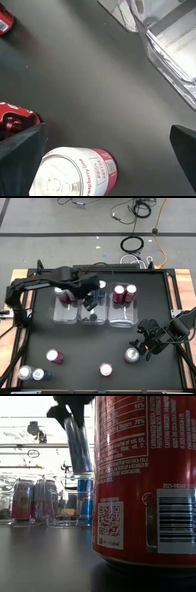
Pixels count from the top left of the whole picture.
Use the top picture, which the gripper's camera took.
> Please give the horizontal and the vertical move that line up the jaws with the pink raspberry-lime can located at column 75, row 171. Reply in plain English.
In the wrist camera view, aligning the jaws with the pink raspberry-lime can located at column 75, row 171 takes a move of 0.02 m left and 0.06 m down.
> Along the viewing direction, how far away is the pink raspberry-lime can located at column 75, row 171? Reply in plain English.
The camera depth at the pink raspberry-lime can located at column 75, row 171 is 0.16 m.
